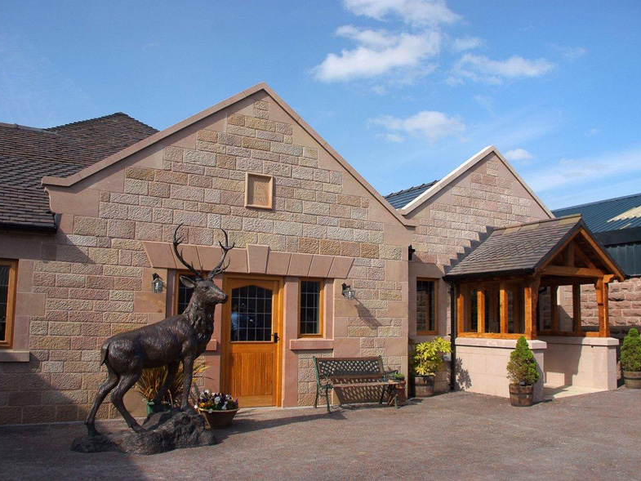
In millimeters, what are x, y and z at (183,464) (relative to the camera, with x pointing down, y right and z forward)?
(2628, -1611, 7355)

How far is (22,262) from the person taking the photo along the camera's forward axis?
967 centimetres

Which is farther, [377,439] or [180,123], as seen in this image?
[180,123]

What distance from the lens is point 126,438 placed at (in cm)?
787

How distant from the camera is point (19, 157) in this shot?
11.9 m

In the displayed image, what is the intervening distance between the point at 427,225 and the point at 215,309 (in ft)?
20.5

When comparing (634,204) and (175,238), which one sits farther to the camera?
(634,204)

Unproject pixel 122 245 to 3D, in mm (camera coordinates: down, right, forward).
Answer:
(81, -3291, 10390)

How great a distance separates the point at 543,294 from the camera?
17.2 m

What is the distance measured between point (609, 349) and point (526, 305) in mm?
2770

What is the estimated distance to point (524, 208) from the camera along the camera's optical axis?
16.9 metres

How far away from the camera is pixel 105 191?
33.9 ft

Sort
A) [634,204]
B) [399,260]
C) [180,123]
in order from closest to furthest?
1. [180,123]
2. [399,260]
3. [634,204]

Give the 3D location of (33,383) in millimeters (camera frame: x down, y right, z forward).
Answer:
(2186, -4384, 9590)

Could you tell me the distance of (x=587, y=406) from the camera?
11985 millimetres

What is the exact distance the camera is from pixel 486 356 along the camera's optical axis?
1373cm

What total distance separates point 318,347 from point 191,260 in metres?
2.95

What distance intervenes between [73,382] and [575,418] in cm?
837

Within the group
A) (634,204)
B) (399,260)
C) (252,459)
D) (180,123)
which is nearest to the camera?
(252,459)

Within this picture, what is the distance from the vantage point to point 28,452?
774 cm

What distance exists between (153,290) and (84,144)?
4951 millimetres

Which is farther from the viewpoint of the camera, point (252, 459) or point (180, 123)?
point (180, 123)

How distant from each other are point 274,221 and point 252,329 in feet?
6.71
